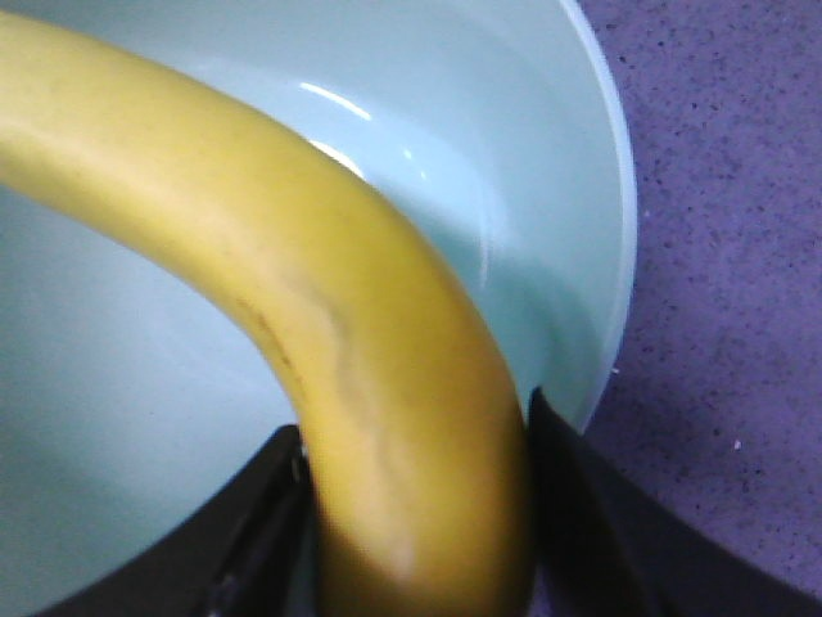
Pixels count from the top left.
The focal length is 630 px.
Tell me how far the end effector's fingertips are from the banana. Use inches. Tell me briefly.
Around 1.1 inches to the banana.
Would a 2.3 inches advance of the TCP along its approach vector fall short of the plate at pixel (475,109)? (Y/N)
Y
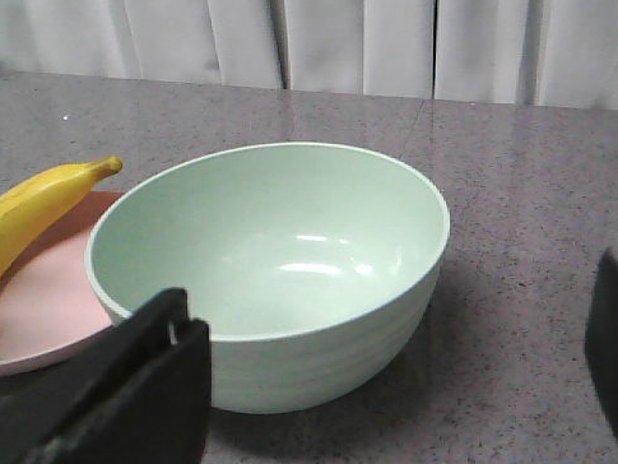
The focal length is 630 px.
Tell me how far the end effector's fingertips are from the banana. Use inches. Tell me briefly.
Around 17.4 inches to the banana.
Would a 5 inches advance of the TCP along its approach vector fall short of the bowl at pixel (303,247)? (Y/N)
Y
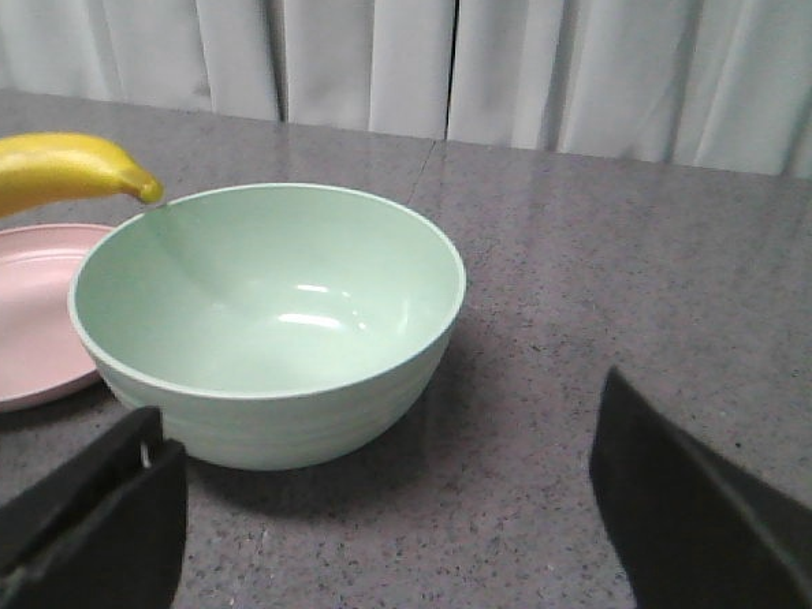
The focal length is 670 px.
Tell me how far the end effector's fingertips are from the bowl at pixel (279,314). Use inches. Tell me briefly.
Around 12.9 inches to the bowl.
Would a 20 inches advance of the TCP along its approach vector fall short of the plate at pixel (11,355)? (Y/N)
N
